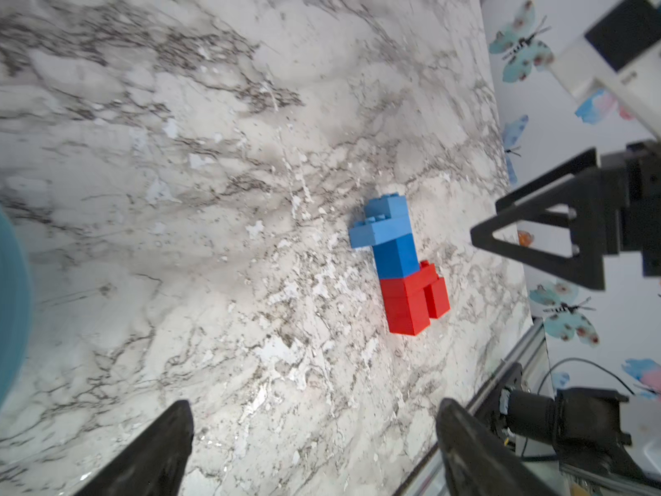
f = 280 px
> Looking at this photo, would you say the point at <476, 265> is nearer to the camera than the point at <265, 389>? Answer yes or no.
No.
